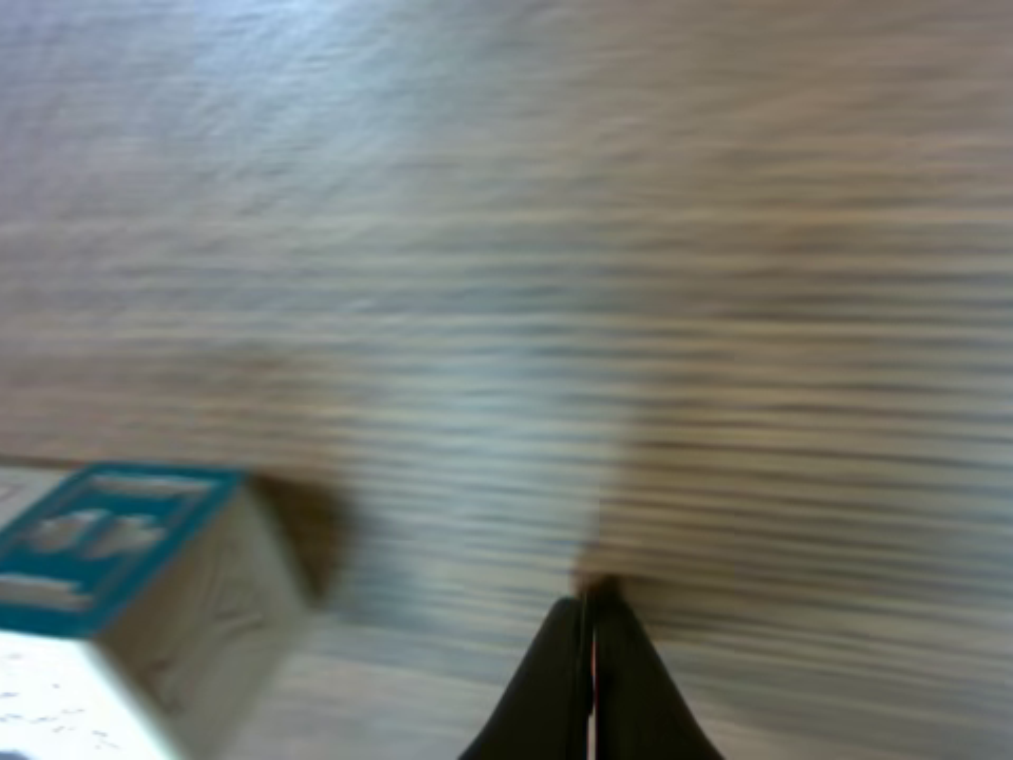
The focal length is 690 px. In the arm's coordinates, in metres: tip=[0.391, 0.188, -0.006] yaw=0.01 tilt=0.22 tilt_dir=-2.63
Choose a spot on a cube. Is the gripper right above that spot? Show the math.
Cube: pixel (119, 600)
Where the gripper would land: (593, 619)
Error right in the image: about -0.051 m
Error up in the image: about 0.018 m
Image right, in the arm's axes = (cos(yaw), sin(yaw)) = (cos(0.01), sin(0.01)) = (1.000, 0.010)
Image up, in the arm's axes = (-sin(yaw), cos(yaw)) = (-0.010, 1.000)
Move = error right * image right + error up * image up = -0.051 * (1.000, 0.010) + 0.018 * (-0.010, 1.000) = (-0.051, 0.017) m
Target = tip + move = (0.391, 0.188) + (-0.051, 0.017) = (0.340, 0.205) m
Length of the move = sqrt((-0.051)^2 + 0.017^2) = 0.054 m
Lined up (within 0.02 m)? 0.054 >= 0.02, so no
